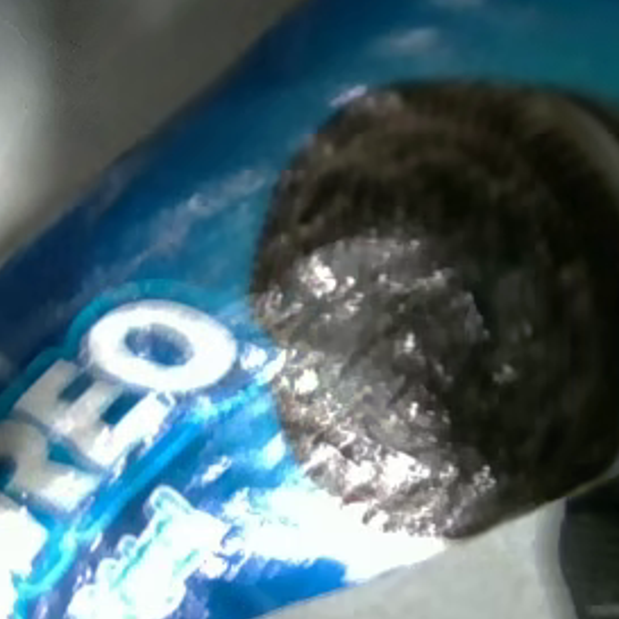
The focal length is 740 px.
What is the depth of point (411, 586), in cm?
10.7
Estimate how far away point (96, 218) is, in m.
0.075
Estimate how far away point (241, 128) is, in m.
0.063
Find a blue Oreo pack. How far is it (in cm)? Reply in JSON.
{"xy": [540, 227], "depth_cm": 5.5}
